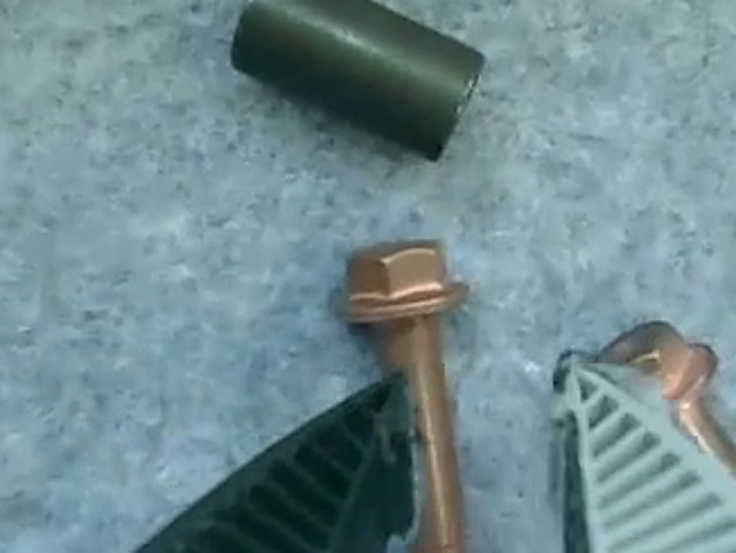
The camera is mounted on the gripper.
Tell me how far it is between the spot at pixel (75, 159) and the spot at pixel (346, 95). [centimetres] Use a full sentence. The estimated distance from the spot at pixel (346, 95) to the spot at pixel (75, 159) is 4.4 cm.
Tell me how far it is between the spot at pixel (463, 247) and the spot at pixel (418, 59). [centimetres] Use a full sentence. The estimated distance from the spot at pixel (418, 59) to the spot at pixel (463, 247) is 3.2 cm.
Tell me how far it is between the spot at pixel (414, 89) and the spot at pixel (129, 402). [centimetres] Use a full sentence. The estimated distance from the spot at pixel (129, 402) to the spot at pixel (414, 89) is 6.5 cm.
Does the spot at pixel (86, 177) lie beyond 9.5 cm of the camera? yes
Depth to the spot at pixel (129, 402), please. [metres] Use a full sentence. The estimated depth of the spot at pixel (129, 402) from the camera is 0.161 m.
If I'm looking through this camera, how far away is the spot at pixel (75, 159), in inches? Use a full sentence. The spot at pixel (75, 159) appears at a camera distance of 6.3 in.
